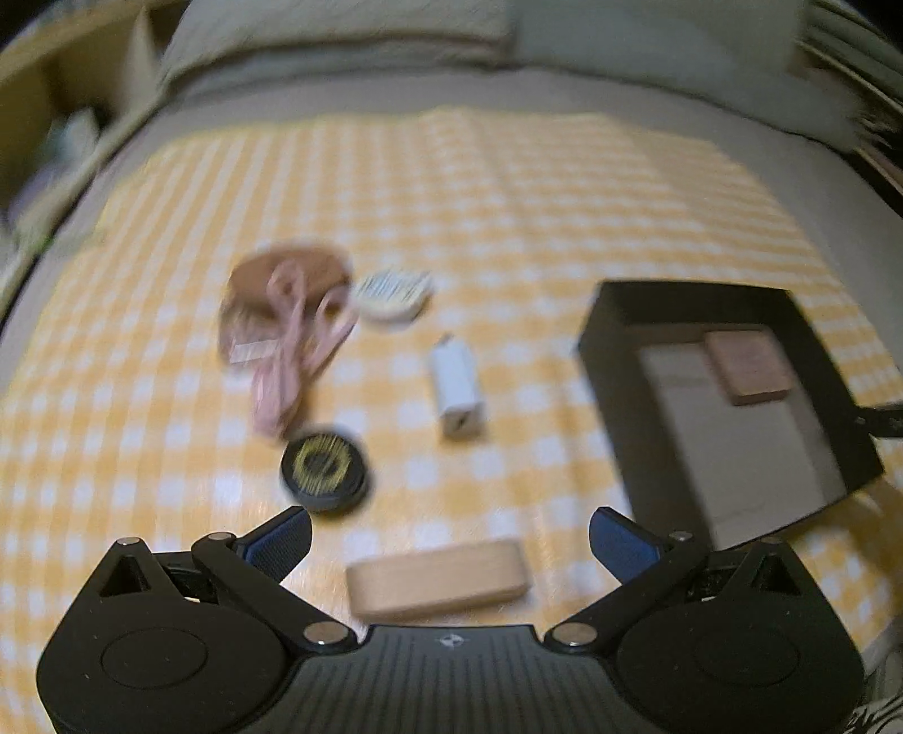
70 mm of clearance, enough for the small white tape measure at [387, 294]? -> Yes.
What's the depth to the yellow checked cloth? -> 231 mm.
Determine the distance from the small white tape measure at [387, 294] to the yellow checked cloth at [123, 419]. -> 216 mm.
